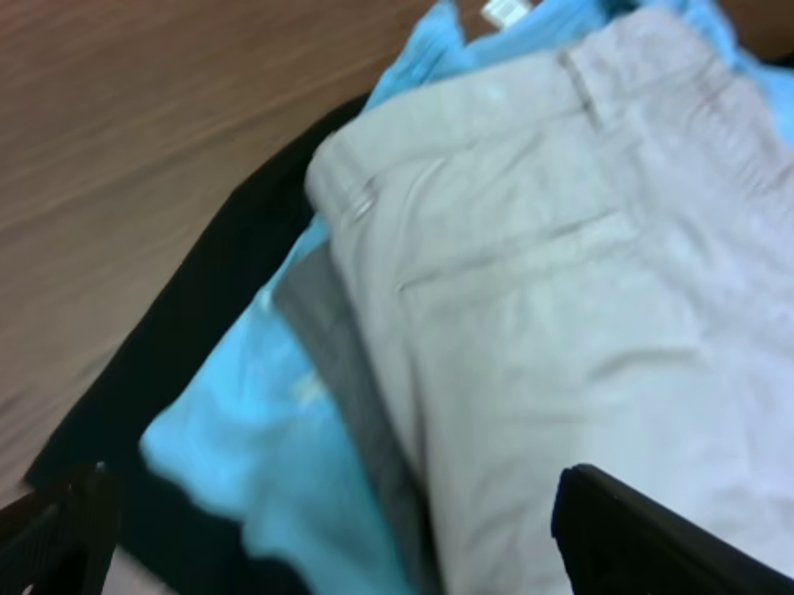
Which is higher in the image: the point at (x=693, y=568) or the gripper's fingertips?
the gripper's fingertips
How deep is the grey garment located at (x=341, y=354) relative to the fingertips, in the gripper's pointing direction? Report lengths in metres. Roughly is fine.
0.15 metres
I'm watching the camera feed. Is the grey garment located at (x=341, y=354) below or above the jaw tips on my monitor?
above
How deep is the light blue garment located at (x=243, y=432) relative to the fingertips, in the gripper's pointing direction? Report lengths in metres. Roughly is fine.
0.14 metres
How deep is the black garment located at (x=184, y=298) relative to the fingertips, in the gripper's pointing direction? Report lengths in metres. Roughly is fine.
0.19 metres
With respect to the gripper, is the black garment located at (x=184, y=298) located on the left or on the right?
left
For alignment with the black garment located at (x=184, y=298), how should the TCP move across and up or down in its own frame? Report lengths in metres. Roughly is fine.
0.08 metres left; 0.05 metres down
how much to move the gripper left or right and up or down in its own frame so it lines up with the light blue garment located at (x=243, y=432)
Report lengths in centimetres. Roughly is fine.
5 centimetres left; 10 centimetres down
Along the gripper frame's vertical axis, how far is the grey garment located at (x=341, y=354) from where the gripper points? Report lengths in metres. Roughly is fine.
0.06 metres down
